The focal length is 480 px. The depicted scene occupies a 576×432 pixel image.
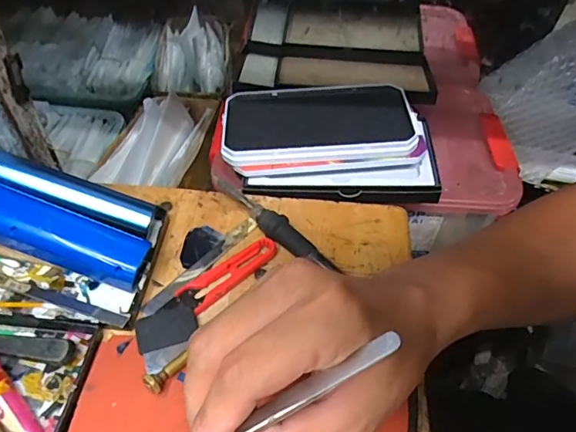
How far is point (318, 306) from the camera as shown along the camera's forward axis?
0.191m

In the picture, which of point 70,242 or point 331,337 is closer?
point 331,337

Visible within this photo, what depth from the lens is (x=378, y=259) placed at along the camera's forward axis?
0.379 meters

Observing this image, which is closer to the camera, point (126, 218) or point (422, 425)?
point (422, 425)

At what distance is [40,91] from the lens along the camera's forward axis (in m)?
0.639

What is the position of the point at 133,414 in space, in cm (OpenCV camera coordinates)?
(-9.4, 12.1, 29.3)

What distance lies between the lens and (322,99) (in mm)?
474

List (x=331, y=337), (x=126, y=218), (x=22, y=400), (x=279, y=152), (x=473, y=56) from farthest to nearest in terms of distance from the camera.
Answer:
(x=473, y=56) → (x=279, y=152) → (x=126, y=218) → (x=22, y=400) → (x=331, y=337)

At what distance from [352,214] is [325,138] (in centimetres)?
7.3

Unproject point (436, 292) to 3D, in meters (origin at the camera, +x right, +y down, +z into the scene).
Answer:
(0.081, 0.042, 0.256)

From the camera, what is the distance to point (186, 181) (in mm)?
555

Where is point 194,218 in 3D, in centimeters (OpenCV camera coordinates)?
(-7.8, 0.2, 40.2)

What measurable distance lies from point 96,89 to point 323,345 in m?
0.586

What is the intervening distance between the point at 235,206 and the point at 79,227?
12.6 cm

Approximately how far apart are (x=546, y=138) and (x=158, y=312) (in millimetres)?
492

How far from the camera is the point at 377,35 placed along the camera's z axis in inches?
22.40

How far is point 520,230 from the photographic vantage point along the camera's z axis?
1.047 ft

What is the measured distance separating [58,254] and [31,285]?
4.2cm

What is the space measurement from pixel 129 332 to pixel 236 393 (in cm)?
17.2

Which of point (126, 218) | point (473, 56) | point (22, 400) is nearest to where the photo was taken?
point (22, 400)

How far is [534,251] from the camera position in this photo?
302 mm

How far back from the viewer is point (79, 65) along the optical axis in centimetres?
71.6

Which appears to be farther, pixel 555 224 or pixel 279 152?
pixel 279 152
